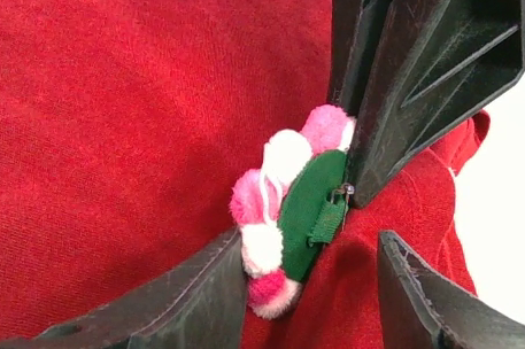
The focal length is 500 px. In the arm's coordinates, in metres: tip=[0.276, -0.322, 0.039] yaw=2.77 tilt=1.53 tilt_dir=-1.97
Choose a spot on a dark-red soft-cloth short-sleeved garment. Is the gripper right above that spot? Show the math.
Dark-red soft-cloth short-sleeved garment: pixel (86, 38)
Where the gripper would land: (312, 239)
Error right in the picture: about -0.075 m
Error up in the picture: about 0.052 m
Picture right, in the arm's axes = (cos(yaw), sin(yaw)) = (cos(2.77), sin(2.77)) = (-0.932, 0.363)
Picture up, in the arm's axes = (-sin(yaw), cos(yaw)) = (-0.363, -0.932)
Move = error right * picture right + error up * picture up = -0.075 * (-0.932, 0.363) + 0.052 * (-0.363, -0.932) = (0.051, -0.076) m
Goal = tip + move = (0.276, -0.322) + (0.051, -0.076) = (0.327, -0.398) m
Distance to move = sqrt(0.051^2 + (-0.076)^2) = 0.092 m
Lined up (within 0.02 m)? 0.092 >= 0.02, so no
